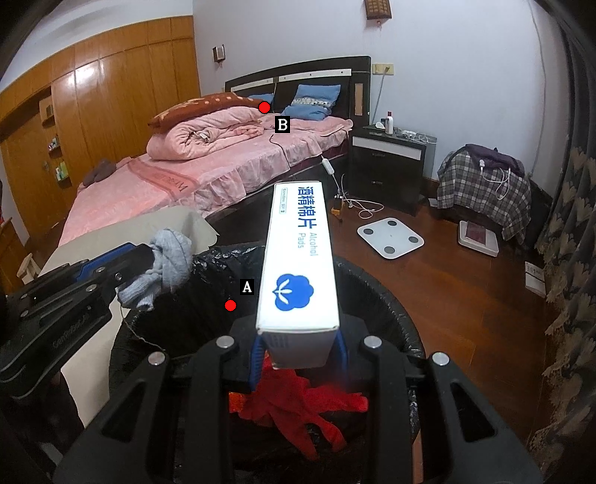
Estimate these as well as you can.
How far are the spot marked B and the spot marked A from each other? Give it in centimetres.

140.3

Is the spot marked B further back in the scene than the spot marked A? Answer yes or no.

Yes.

